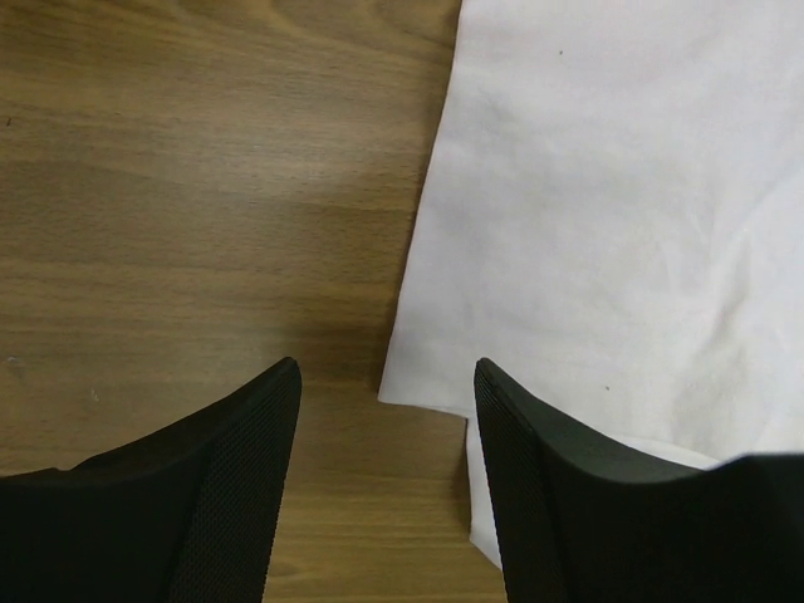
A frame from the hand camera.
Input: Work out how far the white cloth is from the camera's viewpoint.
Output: In this image, the depth of the white cloth is roughly 18.2 cm.
